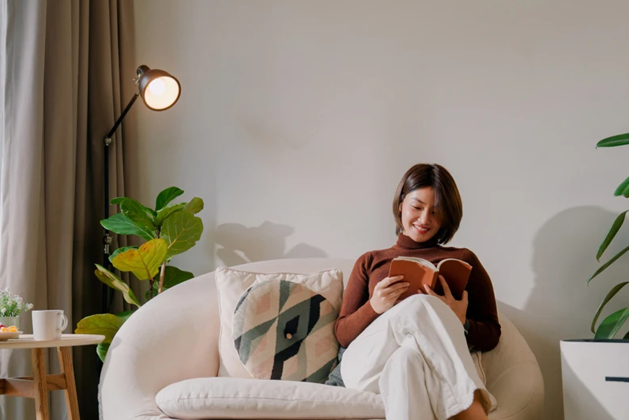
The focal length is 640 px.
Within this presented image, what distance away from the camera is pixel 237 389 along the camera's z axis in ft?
4.88

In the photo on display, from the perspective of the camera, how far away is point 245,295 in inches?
75.2

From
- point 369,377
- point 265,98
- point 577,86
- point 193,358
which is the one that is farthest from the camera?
point 265,98

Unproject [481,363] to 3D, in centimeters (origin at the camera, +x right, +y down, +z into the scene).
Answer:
(47, 43, 183)

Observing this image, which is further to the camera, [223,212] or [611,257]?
[223,212]

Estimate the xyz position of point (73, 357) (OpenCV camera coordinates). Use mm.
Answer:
(-922, 565, 2454)

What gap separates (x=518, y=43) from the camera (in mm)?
2314

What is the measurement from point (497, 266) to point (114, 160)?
160 centimetres

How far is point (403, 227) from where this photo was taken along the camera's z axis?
2.08m

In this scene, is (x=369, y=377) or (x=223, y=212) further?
(x=223, y=212)

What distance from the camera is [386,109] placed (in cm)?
248

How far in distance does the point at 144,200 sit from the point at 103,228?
253 mm

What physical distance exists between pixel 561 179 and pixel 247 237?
4.02 feet

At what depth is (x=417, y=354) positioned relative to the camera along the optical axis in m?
1.46

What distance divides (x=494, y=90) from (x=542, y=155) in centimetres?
29

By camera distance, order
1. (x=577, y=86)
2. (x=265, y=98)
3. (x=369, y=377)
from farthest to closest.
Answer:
1. (x=265, y=98)
2. (x=577, y=86)
3. (x=369, y=377)

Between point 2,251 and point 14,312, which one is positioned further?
point 2,251

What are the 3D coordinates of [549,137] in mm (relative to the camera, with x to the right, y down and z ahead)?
(816, -252, 2242)

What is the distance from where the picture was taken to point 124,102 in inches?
112

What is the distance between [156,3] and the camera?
290cm

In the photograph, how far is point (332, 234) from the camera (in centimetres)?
252

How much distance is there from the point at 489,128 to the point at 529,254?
0.47 metres

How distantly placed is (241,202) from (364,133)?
59 centimetres
